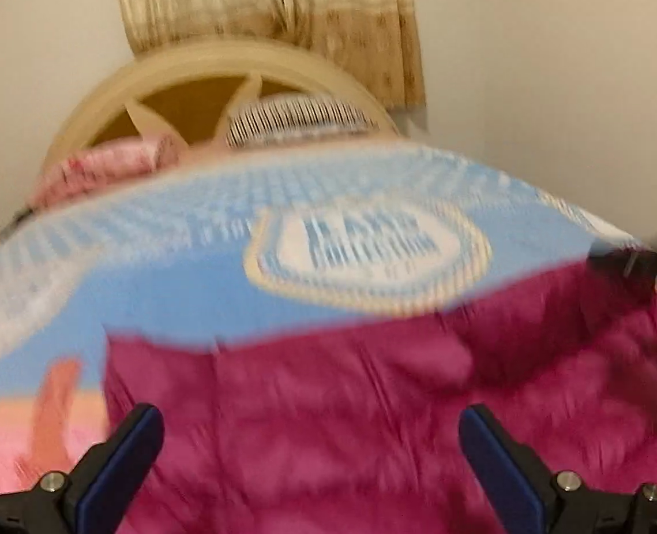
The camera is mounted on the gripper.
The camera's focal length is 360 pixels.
(1) camera to the point at [121, 129] distance pls
In centimetres, please.
Solution: 133.8 cm
(2) The point at [508, 53] is how far from the camera in centimetres?
Solution: 141.1 cm
(3) Is the camera more than 110 cm away from the point at [175, 97]? Reply YES or NO.
Solution: YES
